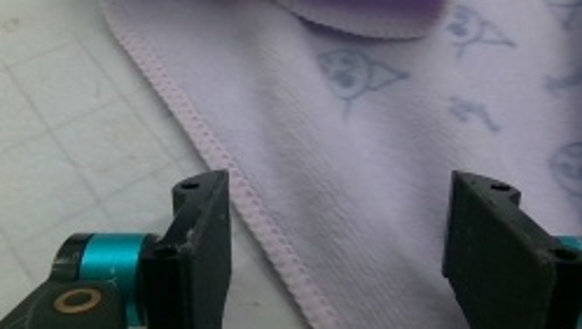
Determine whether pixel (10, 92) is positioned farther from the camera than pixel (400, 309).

yes

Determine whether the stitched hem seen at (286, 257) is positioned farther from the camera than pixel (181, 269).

yes

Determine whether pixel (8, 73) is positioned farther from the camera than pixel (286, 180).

yes

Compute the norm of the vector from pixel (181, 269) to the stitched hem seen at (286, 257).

4.6cm

